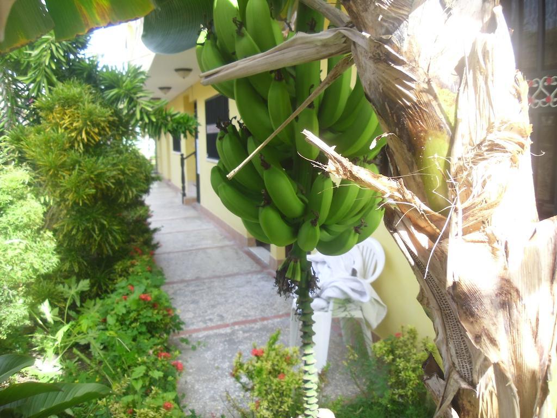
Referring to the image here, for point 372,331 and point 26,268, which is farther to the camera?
point 372,331

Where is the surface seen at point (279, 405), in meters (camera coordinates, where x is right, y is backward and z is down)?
(0.01, -2.33, 1.18)

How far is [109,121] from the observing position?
4.64 metres

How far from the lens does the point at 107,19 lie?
2.20 meters

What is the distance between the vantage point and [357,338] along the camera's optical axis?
11.1ft

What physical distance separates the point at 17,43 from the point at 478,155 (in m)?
2.35

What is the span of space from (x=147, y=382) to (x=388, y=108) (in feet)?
8.82

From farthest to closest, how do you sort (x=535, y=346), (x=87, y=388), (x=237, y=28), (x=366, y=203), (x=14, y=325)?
(x=14, y=325), (x=87, y=388), (x=366, y=203), (x=237, y=28), (x=535, y=346)

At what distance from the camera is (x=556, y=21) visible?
7.27 ft

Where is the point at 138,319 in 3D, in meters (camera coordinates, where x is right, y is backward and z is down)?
(-1.25, -3.48, 0.99)

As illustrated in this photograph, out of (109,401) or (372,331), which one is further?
(372,331)

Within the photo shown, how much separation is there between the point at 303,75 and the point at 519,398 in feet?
3.54

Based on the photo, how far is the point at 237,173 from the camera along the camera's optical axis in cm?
153

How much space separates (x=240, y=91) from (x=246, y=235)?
611 cm

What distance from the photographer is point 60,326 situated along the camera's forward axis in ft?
11.9

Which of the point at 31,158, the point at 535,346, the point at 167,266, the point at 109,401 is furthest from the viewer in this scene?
the point at 167,266

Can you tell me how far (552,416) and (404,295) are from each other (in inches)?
115

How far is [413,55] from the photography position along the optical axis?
787 millimetres

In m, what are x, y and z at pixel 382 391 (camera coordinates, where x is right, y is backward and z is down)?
(0.73, -2.75, 1.29)

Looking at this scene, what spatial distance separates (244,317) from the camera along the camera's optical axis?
4691 millimetres

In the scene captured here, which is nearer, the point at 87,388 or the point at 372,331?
the point at 87,388

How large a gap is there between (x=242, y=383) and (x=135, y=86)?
144 inches

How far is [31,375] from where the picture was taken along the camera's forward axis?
3137 millimetres
